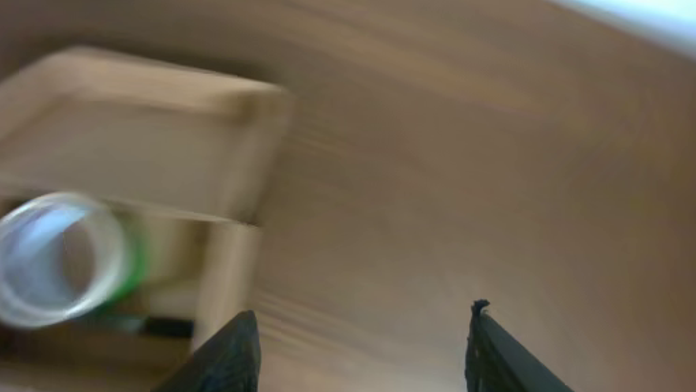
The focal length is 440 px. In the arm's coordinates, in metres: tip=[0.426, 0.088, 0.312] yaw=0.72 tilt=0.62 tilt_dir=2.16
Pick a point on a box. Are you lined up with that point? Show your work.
Box: at (152, 135)
Where the gripper would land if lowered vertically: (333, 273)
Offset right in the image ≈ -0.153 m
Offset up in the image ≈ 0.111 m
Image right, in the arm's axes = (cos(yaw), sin(yaw)) = (cos(0.72), sin(0.72)) = (0.752, 0.659)
Image up, in the arm's axes = (-sin(yaw), cos(yaw)) = (-0.659, 0.752)
Move = offset right * image right + offset up * image up = -0.153 * (0.752, 0.659) + 0.111 * (-0.659, 0.752) = (-0.188, -0.017) m
Goal = tip + move = (0.426, 0.088) + (-0.188, -0.017) = (0.238, 0.071) m
Length of the move = sqrt((-0.188)^2 + (-0.017)^2) = 0.189 m
Lined up (within 0.02 m)? 0.189 >= 0.02, so no
